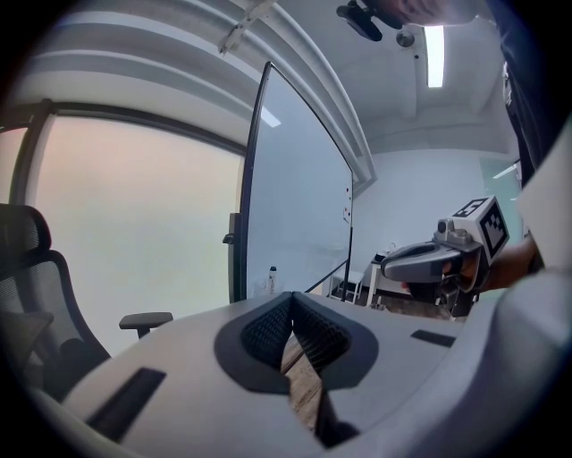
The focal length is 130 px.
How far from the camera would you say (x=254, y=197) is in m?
0.33

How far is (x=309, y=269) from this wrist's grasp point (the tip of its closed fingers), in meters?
0.51

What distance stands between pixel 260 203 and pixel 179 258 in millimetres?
888

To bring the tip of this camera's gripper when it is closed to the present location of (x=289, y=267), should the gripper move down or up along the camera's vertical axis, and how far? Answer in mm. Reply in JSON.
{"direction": "down", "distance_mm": 90}

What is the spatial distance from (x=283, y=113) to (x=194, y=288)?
123.3 cm

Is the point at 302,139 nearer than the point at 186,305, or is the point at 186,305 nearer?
the point at 302,139

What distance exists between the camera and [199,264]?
90.9 cm

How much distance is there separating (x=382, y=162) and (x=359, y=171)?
0.63 meters

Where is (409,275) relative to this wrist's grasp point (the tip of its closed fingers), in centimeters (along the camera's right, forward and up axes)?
(13.8, 1.6, -0.7)

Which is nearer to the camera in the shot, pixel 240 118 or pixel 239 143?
pixel 240 118

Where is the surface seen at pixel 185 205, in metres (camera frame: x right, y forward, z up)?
(-0.738, 0.818, 0.148)

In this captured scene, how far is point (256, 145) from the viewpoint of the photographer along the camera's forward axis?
317mm

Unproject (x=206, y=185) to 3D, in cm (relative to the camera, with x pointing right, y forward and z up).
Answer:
(-63.6, 91.6, 31.1)

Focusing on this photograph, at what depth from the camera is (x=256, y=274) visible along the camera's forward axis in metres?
0.34

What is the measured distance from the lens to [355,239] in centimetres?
222.6

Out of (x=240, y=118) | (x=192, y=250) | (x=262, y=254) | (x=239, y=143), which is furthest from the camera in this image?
(x=239, y=143)

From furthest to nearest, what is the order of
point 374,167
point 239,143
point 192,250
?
point 374,167 → point 239,143 → point 192,250

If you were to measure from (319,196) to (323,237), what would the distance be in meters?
0.22

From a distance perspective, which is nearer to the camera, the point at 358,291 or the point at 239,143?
the point at 239,143

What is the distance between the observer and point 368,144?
2.10 metres

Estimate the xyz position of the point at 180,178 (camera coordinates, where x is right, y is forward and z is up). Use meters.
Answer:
(-0.766, 0.769, 0.336)

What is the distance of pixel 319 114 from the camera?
0.86m

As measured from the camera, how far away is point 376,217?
2.01 metres

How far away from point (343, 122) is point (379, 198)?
1.49 m

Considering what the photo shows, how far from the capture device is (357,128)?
0.96 m

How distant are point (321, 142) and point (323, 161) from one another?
10.5 cm

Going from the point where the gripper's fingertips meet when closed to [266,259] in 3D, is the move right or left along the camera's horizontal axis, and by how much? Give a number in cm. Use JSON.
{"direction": "left", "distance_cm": 7.1}
